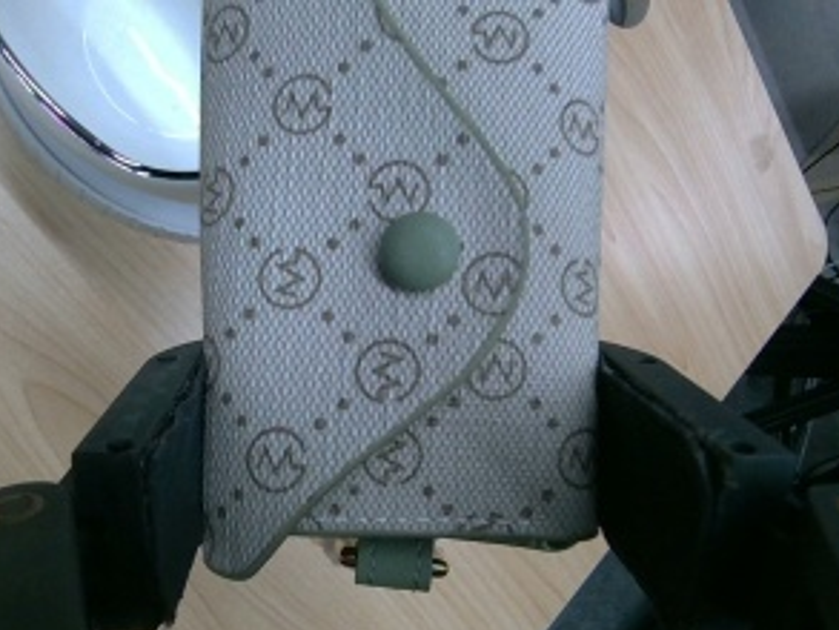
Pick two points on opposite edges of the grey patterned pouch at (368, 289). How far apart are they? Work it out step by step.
Physical size ≈ 5.3 cm
Endpoints: (204, 289), (594, 289)
Apparent size = 594 − 204 = 390 px
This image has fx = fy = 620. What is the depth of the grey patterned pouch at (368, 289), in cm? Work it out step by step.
Depth = focal length × physical size / apparent size = 620 × 5.3 / 390 = 8.4 cm
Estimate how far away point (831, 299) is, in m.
1.101
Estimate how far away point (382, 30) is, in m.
0.082
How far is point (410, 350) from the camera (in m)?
0.083
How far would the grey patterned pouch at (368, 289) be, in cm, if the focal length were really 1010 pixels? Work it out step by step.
Depth = focal length × physical size / apparent size = 1010 × 5.3 / 390 = 13.7 cm
